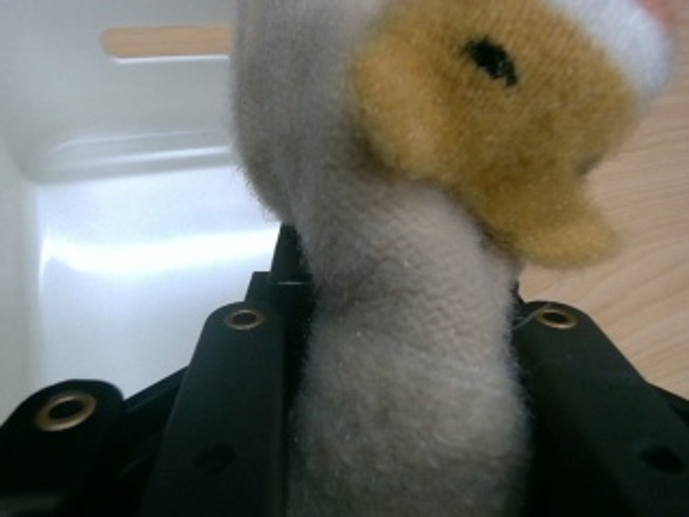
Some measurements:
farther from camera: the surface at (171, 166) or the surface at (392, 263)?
I think the surface at (171, 166).

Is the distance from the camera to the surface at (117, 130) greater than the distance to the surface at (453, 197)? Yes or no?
Yes.

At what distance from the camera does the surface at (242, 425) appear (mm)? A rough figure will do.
It's 57 millimetres away.

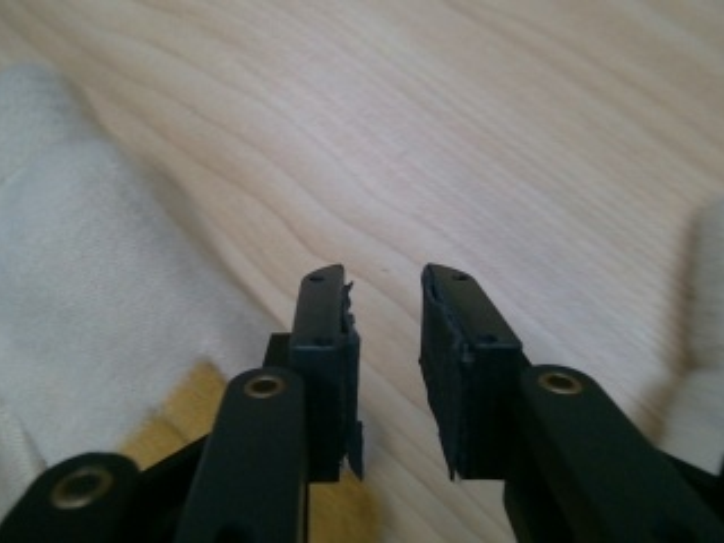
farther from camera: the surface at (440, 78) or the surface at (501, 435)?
I think the surface at (440, 78).

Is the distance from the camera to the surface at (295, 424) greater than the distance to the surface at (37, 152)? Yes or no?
No.

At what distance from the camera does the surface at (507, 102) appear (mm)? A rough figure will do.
It's 169 millimetres away.

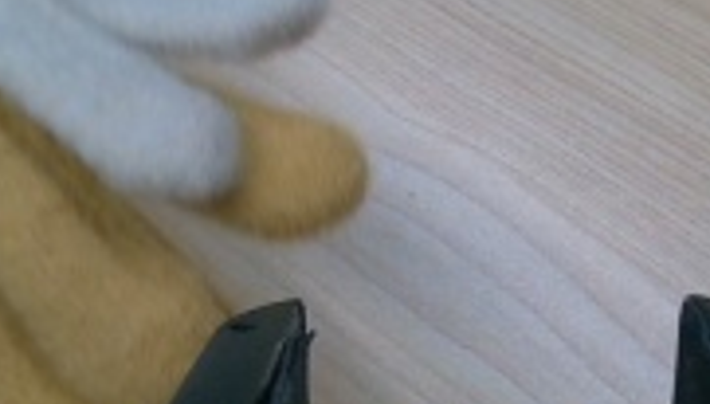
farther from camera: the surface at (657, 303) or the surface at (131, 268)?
I think the surface at (657, 303).

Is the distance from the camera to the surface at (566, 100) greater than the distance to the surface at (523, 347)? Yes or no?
Yes.

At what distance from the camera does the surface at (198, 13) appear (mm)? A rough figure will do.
It's 157 millimetres away.

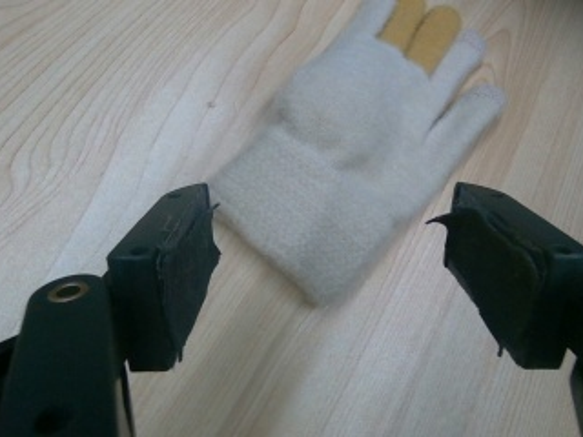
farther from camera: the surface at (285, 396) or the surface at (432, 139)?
I think the surface at (432, 139).

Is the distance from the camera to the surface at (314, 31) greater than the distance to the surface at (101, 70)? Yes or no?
Yes.

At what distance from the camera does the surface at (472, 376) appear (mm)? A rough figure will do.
It's 170 millimetres away.

